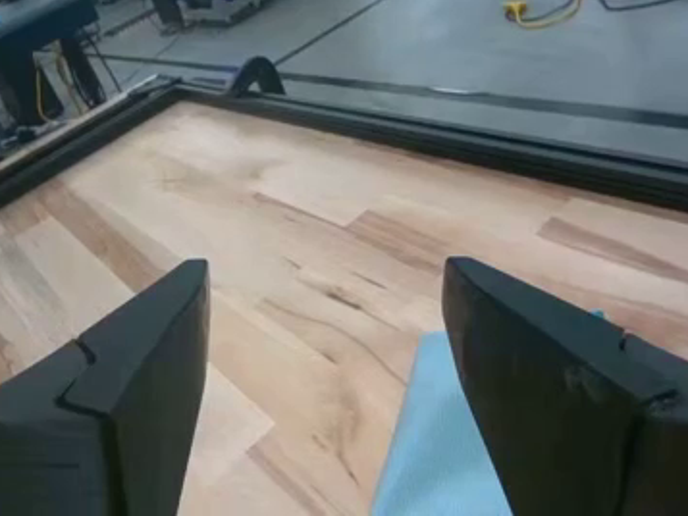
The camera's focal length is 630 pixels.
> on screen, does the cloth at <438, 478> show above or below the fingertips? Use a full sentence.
The cloth at <438, 478> appears below the fingertips in the shot.
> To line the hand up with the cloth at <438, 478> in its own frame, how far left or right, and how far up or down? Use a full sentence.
The alignment correction needed for the cloth at <438, 478> in the end effector's frame is 5.7 centimeters to the right and 14.2 centimeters down.
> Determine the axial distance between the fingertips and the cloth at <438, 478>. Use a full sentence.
Projected onto the approach axis, the distance from the fingertips to the cloth at <438, 478> comes to 8.9 centimeters.
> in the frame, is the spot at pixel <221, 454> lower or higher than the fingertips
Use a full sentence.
In the frame, the spot at pixel <221, 454> appears lower than the fingertips.
